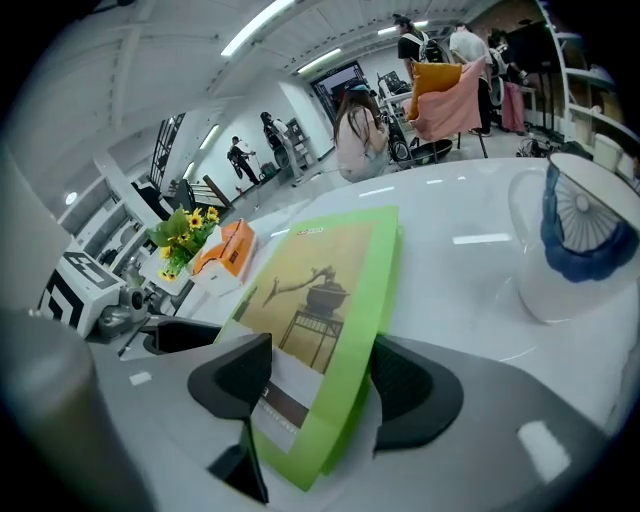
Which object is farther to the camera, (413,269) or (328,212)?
(328,212)

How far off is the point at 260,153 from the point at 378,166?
14.031ft

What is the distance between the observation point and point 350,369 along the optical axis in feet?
0.248

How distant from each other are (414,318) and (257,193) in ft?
11.887

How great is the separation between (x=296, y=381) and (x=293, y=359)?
0.051ft

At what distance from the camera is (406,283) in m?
0.125

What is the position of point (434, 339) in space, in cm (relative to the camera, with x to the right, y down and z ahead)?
(8.2, 5.6, 8.6)

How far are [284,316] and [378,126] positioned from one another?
134.9 cm

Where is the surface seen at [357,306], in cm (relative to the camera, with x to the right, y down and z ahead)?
(2.5, 3.1, 9.9)

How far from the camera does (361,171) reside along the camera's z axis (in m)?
1.049

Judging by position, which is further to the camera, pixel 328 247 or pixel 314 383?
pixel 328 247

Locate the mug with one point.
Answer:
(580,241)

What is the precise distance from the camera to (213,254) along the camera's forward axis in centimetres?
23.2

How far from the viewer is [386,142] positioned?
3.014 ft

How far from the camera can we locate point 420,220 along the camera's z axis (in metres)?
0.162

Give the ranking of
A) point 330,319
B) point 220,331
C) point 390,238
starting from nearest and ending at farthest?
point 330,319 → point 390,238 → point 220,331

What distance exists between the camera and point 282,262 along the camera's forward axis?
0.584ft

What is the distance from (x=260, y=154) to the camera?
377.0 centimetres
